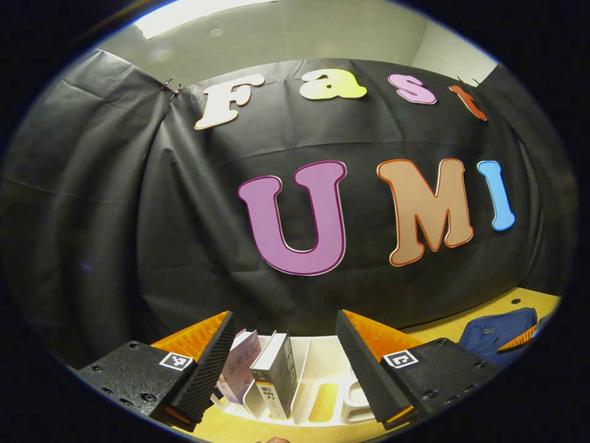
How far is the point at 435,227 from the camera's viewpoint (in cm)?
43.8

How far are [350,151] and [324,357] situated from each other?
1.937 feet

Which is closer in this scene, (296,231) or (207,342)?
(207,342)

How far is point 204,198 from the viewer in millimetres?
566

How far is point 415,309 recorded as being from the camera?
1.500 feet

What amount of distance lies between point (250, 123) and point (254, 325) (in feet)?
2.567

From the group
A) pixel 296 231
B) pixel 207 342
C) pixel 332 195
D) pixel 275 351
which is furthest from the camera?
pixel 296 231

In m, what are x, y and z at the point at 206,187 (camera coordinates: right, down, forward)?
(-0.280, -0.122, 0.571)

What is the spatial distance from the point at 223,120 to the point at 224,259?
557 millimetres

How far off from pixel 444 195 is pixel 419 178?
0.336ft

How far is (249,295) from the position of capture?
56.9 centimetres

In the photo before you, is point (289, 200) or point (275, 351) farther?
point (289, 200)

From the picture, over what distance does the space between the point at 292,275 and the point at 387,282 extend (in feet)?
0.869

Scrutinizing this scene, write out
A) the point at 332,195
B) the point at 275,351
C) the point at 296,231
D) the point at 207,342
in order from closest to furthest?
the point at 207,342 → the point at 275,351 → the point at 332,195 → the point at 296,231

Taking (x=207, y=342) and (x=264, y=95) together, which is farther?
(x=264, y=95)

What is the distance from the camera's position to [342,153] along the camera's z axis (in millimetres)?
498

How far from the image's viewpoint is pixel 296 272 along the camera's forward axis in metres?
0.519

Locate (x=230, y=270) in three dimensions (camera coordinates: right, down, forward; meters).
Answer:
(-0.197, 0.171, 0.565)

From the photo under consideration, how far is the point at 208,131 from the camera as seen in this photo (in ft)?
1.946

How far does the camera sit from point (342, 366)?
329 mm

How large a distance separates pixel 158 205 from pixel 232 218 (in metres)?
0.249

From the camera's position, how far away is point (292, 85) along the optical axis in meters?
0.577

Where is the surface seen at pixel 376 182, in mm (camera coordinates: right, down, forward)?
(212, -115, 472)
